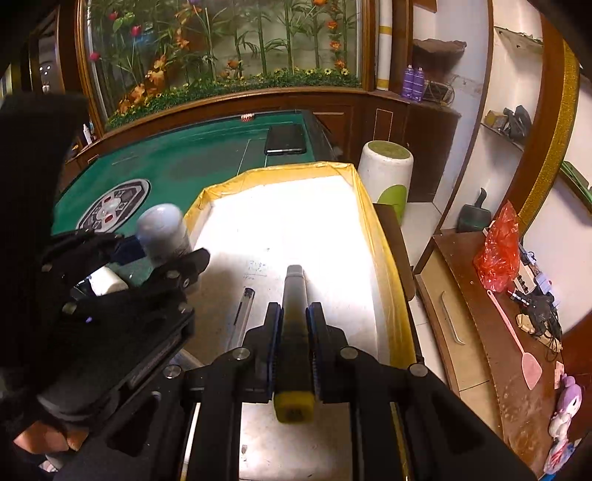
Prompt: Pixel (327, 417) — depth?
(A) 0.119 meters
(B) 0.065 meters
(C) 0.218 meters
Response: A

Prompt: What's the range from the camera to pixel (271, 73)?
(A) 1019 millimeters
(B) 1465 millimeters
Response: A

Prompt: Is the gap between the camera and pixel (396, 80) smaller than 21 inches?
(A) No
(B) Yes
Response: A

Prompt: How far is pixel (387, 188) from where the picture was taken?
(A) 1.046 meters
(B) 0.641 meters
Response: A

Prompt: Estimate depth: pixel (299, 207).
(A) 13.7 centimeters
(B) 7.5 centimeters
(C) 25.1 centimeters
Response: C

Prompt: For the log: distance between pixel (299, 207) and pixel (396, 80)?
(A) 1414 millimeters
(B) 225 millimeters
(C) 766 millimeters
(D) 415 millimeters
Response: A

